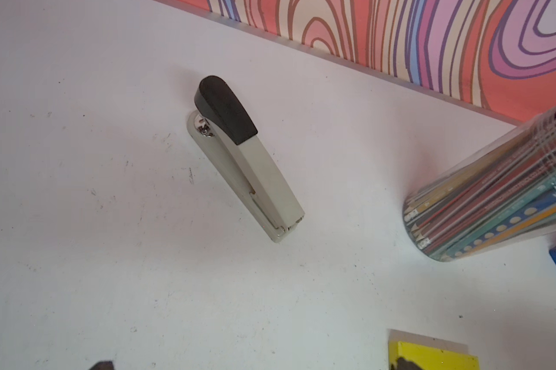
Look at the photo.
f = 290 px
[request] Say how far the pencil cup at [519, 191] is from the grey stapler at [220, 125].
(1) 342 millimeters
(2) 239 millimeters
[reply] (2)
[request] how long is the grey stapler at [220, 125] actually, not in the image
(1) 139 millimeters
(2) 226 millimeters
(3) 370 millimeters
[reply] (1)
[request] Tell me how far into the scene the grey stapler at [220, 125] sits, measured from the camera.
(1) 246 millimeters
(2) 901 millimeters
(3) 129 millimeters
(4) 471 millimeters
[reply] (1)
[request] Hey, which is nearer the camera, the yellow block at [453, 368] or the pencil cup at [519, 191]?
(1) the pencil cup
(2) the yellow block
[reply] (1)
